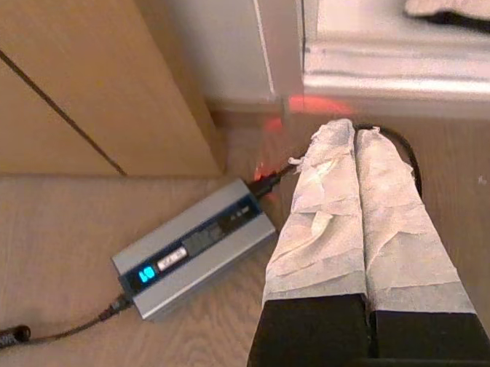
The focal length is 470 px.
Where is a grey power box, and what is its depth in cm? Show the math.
Position in the image: (188, 249)
Endpoints: (126, 291), (258, 203)
Span in pixels = sqrt((258 - 126)**2 + (291 - 203)**2) = 159 px
Real span ~ 21.0 cm
Depth = focal length * real span / span in pixels = 470 * 21.0 / 159 = 62.1 cm
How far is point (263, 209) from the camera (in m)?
0.72
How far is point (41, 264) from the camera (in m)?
0.70
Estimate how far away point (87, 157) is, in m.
0.67
